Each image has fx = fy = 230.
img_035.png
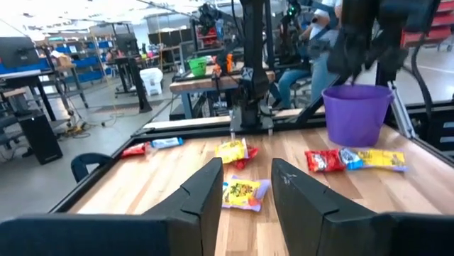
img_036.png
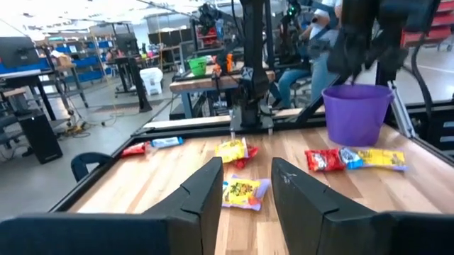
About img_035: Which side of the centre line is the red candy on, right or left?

right

